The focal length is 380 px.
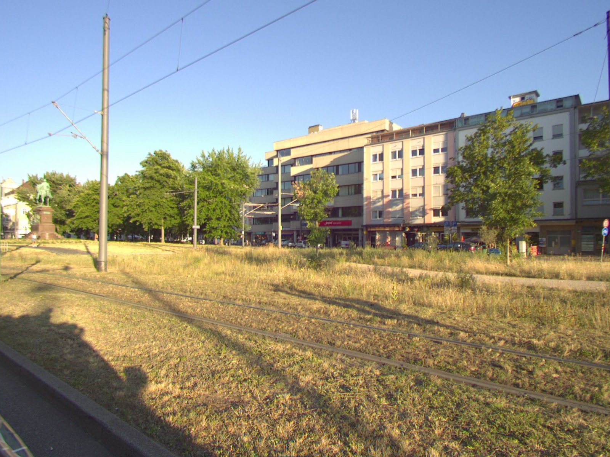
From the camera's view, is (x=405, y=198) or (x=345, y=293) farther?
(x=405, y=198)

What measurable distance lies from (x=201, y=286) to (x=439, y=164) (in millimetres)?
48795

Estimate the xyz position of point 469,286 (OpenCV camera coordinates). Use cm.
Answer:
(493, 169, 1161)

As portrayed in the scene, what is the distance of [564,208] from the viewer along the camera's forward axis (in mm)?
44958

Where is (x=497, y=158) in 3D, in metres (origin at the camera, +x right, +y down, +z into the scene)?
(19.82, -7.06, 39.98)

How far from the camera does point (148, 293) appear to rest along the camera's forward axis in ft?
34.6

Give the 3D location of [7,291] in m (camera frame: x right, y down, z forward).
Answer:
(-8.15, 1.68, 10.12)

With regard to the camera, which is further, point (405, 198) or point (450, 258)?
point (405, 198)

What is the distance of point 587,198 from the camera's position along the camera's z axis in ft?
144

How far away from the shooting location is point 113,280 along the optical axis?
1375 cm

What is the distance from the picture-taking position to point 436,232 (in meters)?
45.4

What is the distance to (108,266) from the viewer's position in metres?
18.5

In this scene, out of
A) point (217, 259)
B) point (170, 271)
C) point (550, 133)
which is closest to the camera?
point (170, 271)

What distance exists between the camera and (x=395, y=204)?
191ft

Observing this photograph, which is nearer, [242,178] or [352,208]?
[242,178]

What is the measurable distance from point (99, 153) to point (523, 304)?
16834mm

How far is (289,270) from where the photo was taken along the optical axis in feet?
54.6

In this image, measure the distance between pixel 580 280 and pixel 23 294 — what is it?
17.2m

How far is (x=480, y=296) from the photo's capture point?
31.3 feet

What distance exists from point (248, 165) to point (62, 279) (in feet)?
156

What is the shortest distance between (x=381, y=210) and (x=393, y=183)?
14.1 feet

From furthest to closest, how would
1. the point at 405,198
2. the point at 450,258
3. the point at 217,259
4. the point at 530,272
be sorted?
1. the point at 405,198
2. the point at 217,259
3. the point at 450,258
4. the point at 530,272

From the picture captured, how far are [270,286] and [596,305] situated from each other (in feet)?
27.3
